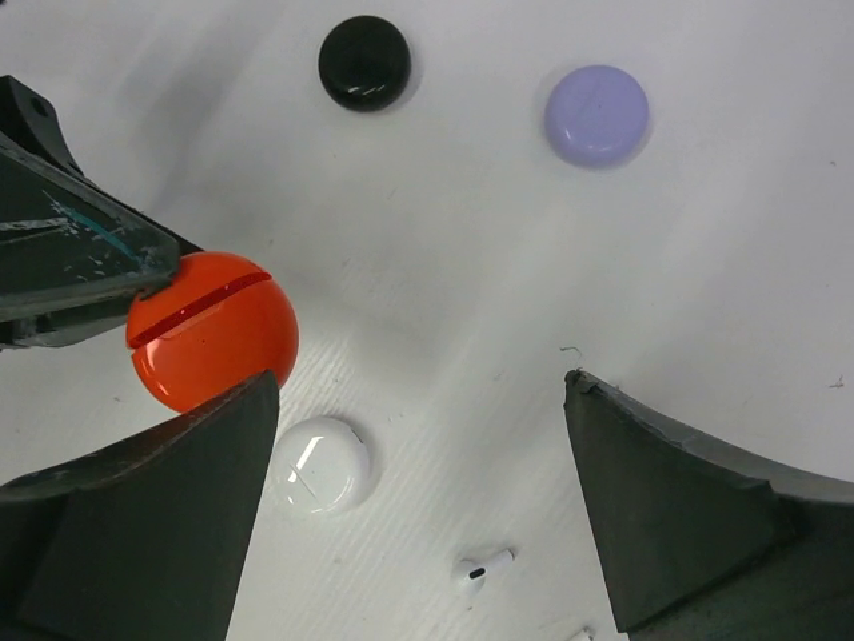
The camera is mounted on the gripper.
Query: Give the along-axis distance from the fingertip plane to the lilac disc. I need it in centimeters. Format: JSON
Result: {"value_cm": 15.4}
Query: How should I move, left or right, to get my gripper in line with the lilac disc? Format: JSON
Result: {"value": "right"}
